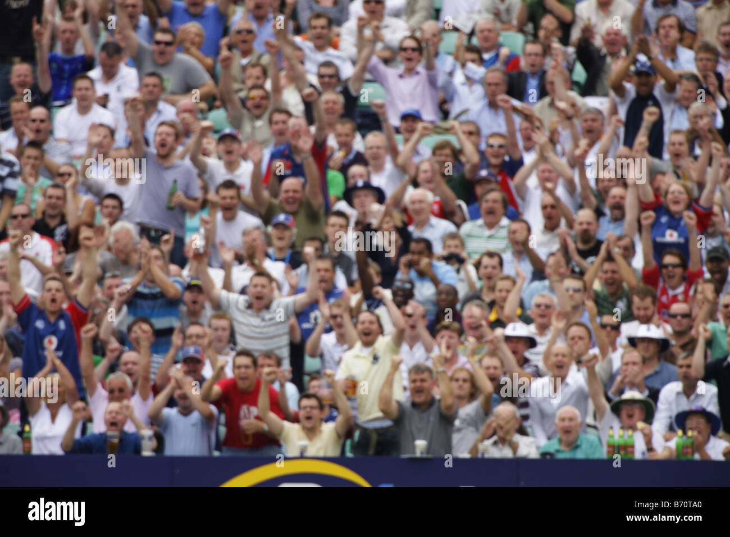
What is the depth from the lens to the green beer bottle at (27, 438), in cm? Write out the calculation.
Edge pixels: (25, 424), (28, 454)
Actual span parallel to the image plane ~ 25.6 cm
Span in pixels = sqrt((28 - 25)**2 + (454 - 424)**2) = 30 px
Focal length ~ 1500 px
Distance from the camera = focal length * actual span / span in pixels = 1500 * 25.6 / 30 = 1280.0 cm
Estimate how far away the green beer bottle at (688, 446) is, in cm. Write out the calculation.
Edge pixels: (689, 430), (688, 459)
Actual span parallel to the image plane ~ 23.6 cm
Span in pixels = sqrt((689 - 688)**2 + (459 - 430)**2) = 29 px
Distance from the camera = focal length * actual span / span in pixels = 1500 * 23.6 / 29 = 1220.7 cm
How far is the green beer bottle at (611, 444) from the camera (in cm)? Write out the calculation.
Edge pixels: (611, 427), (611, 458)
Actual span parallel to the image plane ~ 25.4 cm
Span in pixels = 458 - 427 = 31 px
Distance from the camera = focal length * actual span / span in pixels = 1500 * 25.4 / 31 = 1229.0 cm
